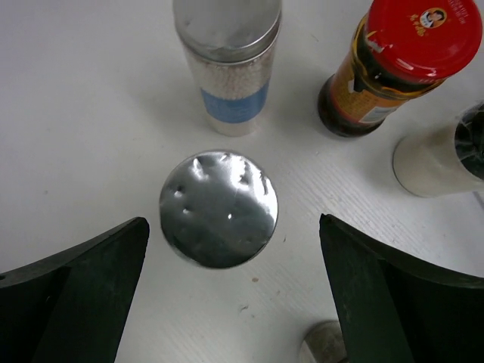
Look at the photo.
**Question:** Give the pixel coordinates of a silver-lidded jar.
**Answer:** column 218, row 209

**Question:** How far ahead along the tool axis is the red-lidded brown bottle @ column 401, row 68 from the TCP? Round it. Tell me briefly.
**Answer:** 8 centimeters more.

